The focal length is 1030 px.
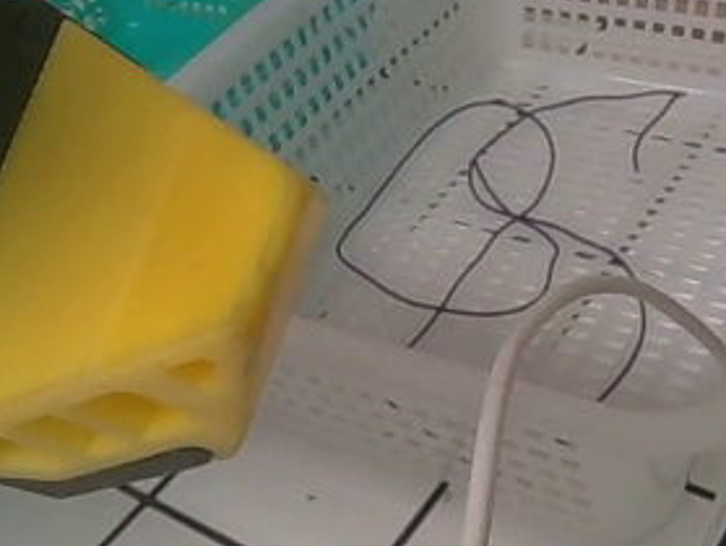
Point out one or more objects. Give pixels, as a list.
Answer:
- dark cable (464, 183)
- white cable (480, 534)

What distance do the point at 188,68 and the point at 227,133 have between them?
34.2 cm

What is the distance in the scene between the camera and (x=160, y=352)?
3.76 inches

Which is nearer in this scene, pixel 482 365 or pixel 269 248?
pixel 269 248

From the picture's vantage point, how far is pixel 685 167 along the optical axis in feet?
1.618

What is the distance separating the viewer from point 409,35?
531 millimetres

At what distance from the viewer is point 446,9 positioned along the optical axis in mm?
554

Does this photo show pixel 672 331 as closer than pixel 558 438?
No

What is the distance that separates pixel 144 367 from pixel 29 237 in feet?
0.100

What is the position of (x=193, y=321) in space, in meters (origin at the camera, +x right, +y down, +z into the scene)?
(-0.015, 0.004, 0.093)

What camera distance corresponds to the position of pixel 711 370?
39.0 cm

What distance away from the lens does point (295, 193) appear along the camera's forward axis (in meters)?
0.092

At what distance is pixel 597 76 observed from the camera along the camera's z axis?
56.0 cm

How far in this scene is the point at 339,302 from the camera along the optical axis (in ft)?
1.506

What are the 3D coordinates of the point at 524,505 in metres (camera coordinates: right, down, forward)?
(0.056, 0.082, 0.351)

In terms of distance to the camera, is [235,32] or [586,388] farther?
[235,32]

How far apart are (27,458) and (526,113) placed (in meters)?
0.456

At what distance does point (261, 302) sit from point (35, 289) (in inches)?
1.42
